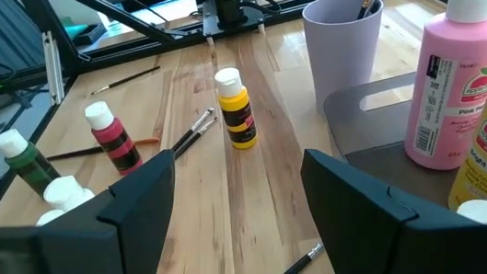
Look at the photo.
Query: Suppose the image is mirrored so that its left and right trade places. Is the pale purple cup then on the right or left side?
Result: left
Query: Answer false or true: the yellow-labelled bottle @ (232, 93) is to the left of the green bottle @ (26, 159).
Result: false
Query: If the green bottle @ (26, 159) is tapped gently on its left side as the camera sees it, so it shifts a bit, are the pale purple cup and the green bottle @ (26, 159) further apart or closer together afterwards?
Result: closer together
